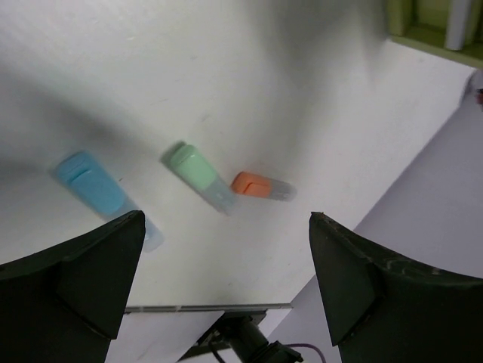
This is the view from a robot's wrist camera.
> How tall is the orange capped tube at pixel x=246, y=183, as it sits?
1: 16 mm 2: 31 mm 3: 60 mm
1: 16 mm
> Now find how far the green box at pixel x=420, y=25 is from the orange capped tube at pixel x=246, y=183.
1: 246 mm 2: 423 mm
1: 246 mm
